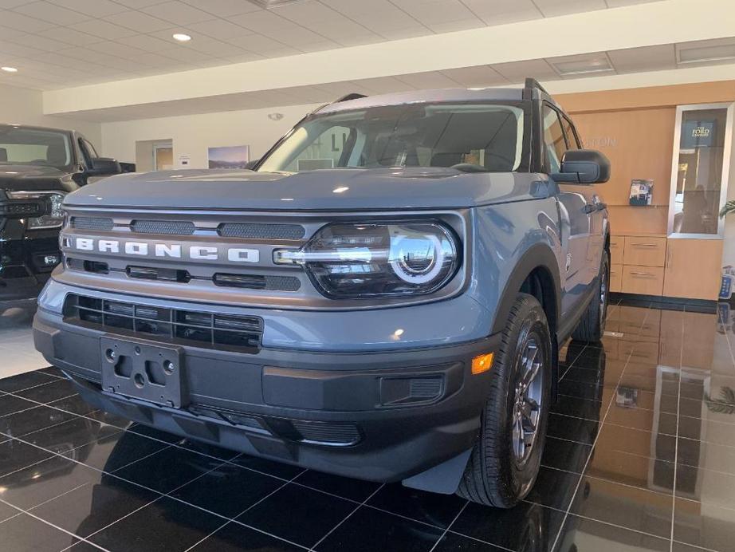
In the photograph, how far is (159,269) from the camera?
162 cm

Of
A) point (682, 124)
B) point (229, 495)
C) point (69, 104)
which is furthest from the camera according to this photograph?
point (69, 104)

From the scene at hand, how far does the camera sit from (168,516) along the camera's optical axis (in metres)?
1.86

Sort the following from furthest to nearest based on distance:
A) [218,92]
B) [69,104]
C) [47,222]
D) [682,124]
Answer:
1. [69,104]
2. [218,92]
3. [682,124]
4. [47,222]

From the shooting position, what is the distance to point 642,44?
6022mm

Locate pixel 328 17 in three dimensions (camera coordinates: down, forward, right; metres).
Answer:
(-3.00, 6.51, -0.45)

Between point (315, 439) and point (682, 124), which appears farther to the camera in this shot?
point (682, 124)

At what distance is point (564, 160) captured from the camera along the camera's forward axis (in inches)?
94.4

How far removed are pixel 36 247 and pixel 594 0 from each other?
5.69 metres

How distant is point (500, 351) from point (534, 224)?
0.51 metres

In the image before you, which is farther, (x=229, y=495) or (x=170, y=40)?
(x=170, y=40)

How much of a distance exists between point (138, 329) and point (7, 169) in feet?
11.4

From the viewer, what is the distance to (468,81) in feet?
26.7

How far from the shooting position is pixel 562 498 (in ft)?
6.63

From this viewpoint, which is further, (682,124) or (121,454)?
(682,124)

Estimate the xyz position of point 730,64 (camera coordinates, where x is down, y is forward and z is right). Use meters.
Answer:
(-2.66, 7.02, 4.56)

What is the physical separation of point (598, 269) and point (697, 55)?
4455 millimetres

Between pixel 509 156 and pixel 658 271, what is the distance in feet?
18.2

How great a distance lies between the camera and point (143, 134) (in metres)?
13.1

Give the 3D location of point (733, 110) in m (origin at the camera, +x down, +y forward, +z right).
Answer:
(-1.96, 6.64, 4.35)

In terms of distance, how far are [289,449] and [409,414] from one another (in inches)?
14.5

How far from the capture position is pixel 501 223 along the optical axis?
5.19 feet

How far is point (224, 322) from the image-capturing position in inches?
57.6
